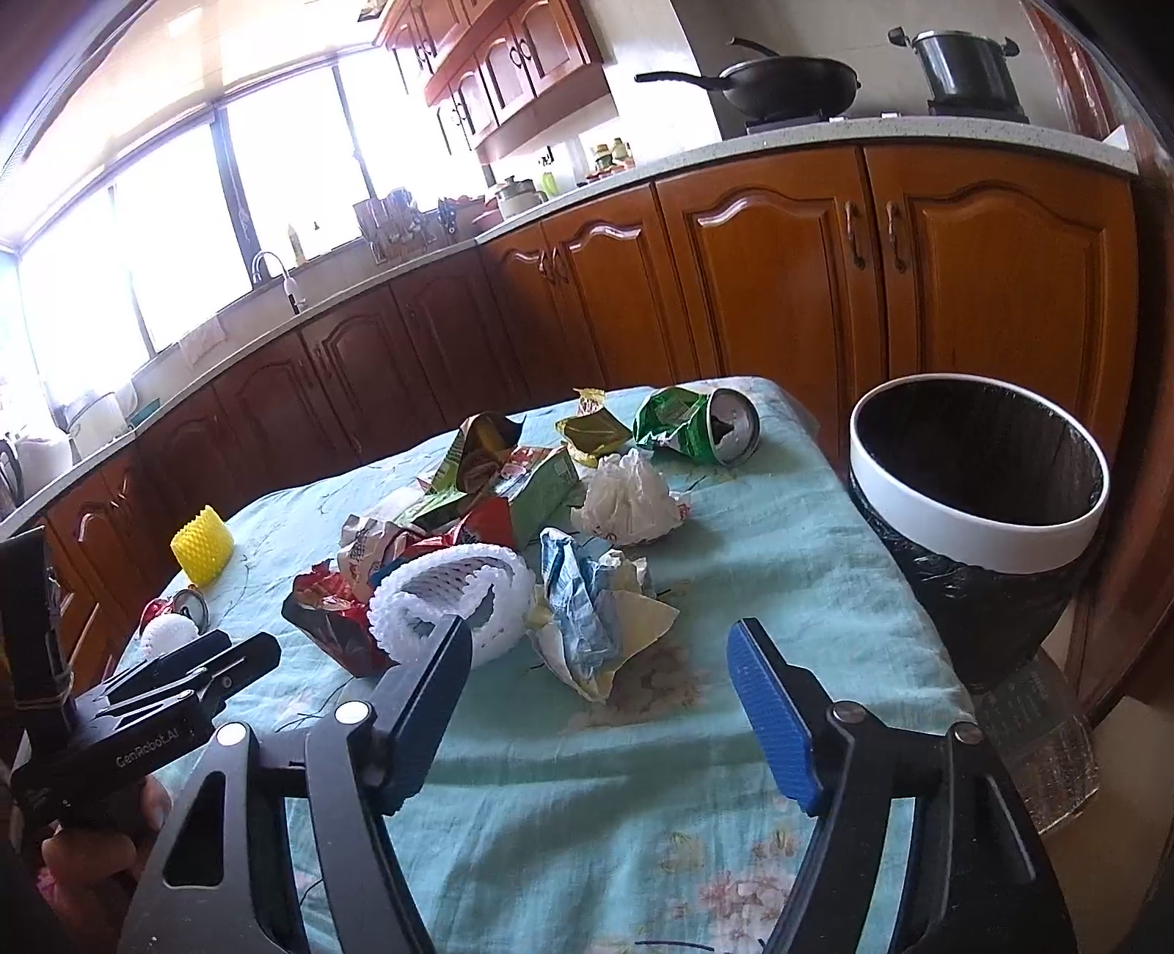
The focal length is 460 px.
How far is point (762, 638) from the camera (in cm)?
10.1
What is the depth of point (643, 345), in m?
1.098
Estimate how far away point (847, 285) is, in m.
0.612
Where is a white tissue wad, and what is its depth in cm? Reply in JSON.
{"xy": [629, 505], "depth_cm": 24.7}
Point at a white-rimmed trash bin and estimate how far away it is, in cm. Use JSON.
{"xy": [980, 481], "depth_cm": 28.8}
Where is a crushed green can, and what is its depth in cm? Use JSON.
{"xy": [711, 428], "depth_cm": 29.0}
